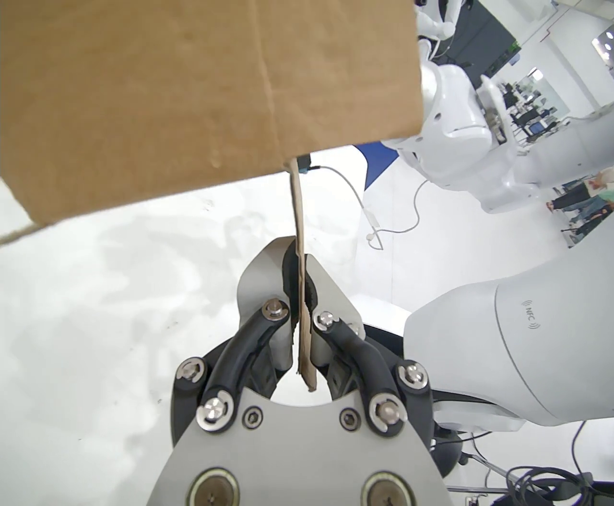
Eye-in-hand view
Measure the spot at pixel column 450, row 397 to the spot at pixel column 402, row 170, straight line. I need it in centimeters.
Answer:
237
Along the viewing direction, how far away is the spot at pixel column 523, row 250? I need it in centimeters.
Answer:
279
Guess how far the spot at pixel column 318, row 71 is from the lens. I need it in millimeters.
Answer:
64
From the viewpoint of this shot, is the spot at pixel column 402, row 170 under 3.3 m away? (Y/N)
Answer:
Y
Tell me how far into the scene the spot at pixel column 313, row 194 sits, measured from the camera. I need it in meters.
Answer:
0.48
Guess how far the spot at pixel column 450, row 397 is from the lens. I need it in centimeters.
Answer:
37
